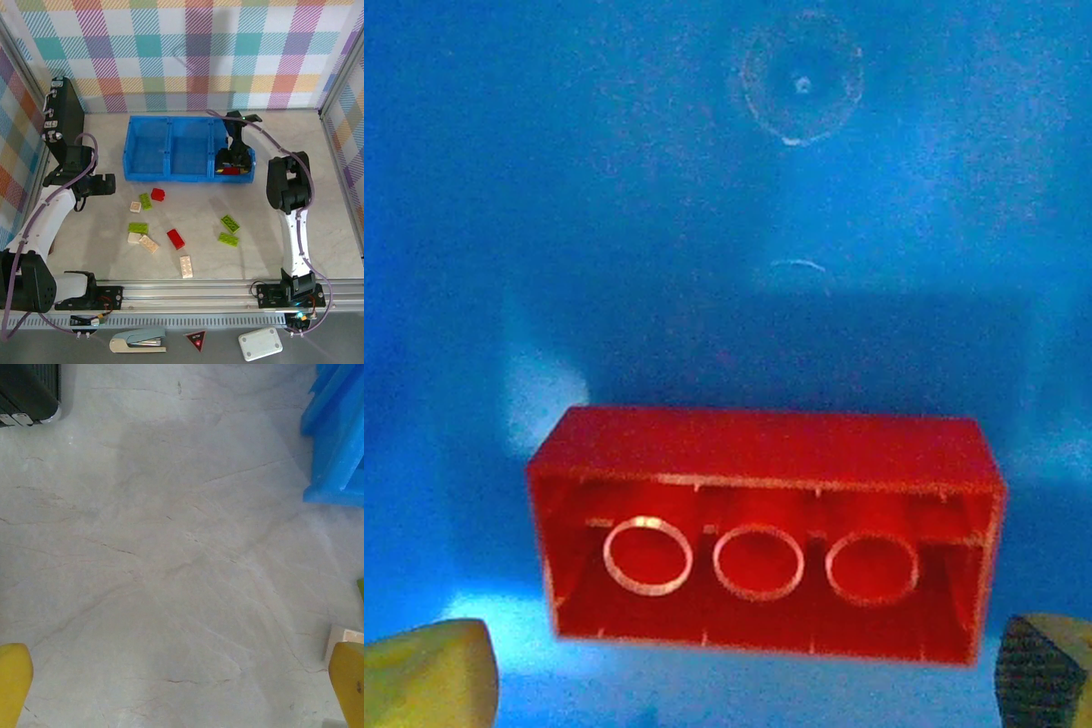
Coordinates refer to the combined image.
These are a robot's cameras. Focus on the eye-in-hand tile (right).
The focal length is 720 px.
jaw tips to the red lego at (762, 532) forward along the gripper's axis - 1.9 centimetres
